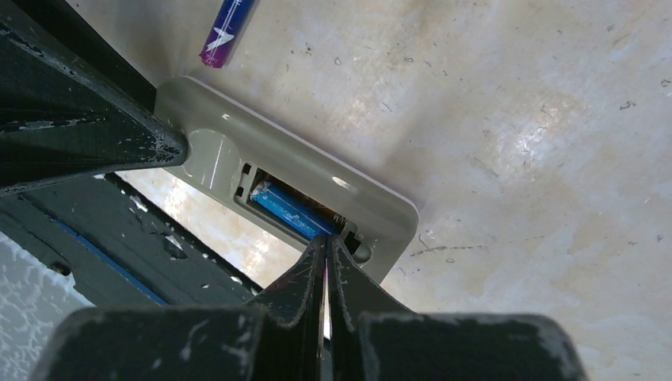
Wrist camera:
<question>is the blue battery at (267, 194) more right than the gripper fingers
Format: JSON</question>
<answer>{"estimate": false}</answer>
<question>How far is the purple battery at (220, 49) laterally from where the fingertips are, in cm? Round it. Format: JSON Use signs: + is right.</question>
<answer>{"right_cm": -4}</answer>
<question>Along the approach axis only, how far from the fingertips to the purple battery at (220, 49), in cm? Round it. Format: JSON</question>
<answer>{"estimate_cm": 6}</answer>
